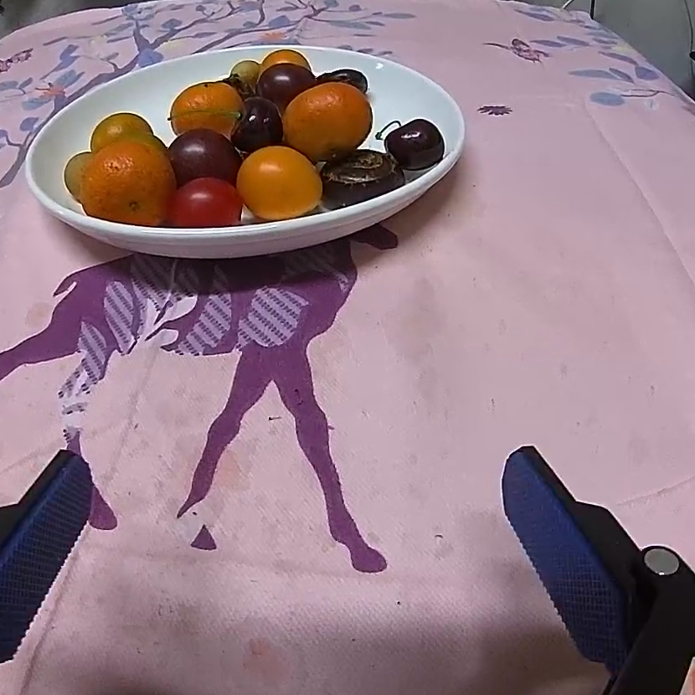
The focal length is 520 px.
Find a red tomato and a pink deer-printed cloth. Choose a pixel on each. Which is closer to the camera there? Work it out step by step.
Red tomato: at (204, 202), depth ≈ 21.6 cm
Pink deer-printed cloth: at (463, 342), depth ≈ 19.3 cm
Comparison: 19.3 < 21.6
Closer: pink deer-printed cloth
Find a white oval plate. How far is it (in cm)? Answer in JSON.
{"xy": [429, 91], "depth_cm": 30.5}
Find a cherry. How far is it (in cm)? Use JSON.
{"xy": [415, 143], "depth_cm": 24.2}
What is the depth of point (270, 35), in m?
0.481
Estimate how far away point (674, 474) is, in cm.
13.9
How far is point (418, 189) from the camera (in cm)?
21.6
